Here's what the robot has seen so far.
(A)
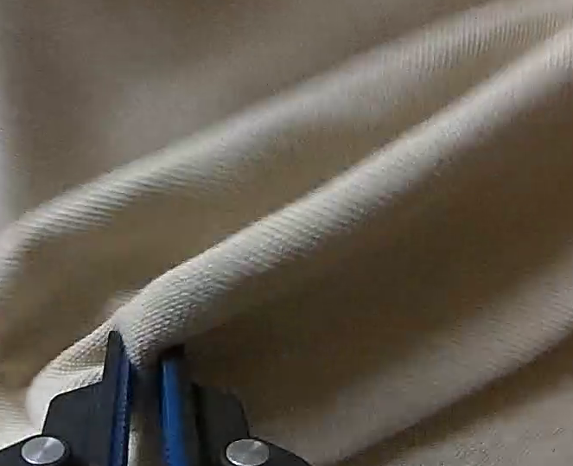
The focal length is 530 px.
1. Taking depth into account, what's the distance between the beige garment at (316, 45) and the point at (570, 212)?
About 7.9 cm.
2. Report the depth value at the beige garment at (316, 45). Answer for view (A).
About 13.4 cm.
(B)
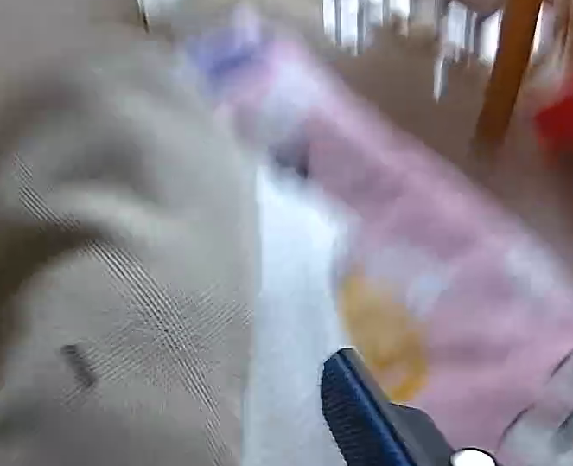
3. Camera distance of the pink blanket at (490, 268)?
About 39.4 cm.
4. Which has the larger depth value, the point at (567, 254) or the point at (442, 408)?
The point at (567, 254).
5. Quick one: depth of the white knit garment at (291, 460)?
About 21.5 cm.
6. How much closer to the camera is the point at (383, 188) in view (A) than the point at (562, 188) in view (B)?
93.7 cm.
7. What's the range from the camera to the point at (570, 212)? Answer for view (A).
About 12.5 cm.
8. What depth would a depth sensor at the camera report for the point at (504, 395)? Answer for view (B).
About 33.5 cm.
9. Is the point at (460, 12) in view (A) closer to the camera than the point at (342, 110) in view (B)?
Yes.
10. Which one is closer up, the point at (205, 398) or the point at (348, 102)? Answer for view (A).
The point at (205, 398).
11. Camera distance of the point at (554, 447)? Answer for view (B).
About 31.1 cm.
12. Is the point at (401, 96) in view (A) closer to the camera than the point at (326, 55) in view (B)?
Yes.
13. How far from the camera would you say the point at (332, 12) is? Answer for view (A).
About 13.3 cm.
